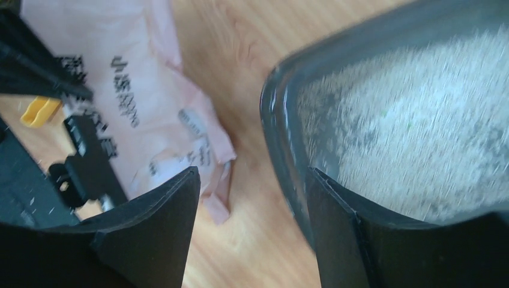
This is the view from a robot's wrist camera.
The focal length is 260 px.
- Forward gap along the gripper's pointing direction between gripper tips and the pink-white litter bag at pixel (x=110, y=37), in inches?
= 5.3
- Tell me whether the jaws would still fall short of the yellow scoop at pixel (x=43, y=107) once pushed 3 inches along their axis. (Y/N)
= Y
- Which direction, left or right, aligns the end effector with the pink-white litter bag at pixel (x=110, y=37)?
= left
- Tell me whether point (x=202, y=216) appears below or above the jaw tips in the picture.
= below
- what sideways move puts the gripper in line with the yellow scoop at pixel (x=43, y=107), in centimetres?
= 29.8 left
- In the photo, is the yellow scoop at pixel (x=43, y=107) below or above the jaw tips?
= above
